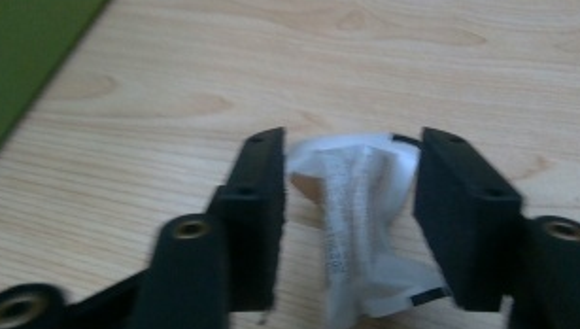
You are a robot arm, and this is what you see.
Report the depth value at the crumpled white plastic sachet. Report lengths in cm. Don't guess: give 'null' if it isn't shown.

Around 10.8 cm

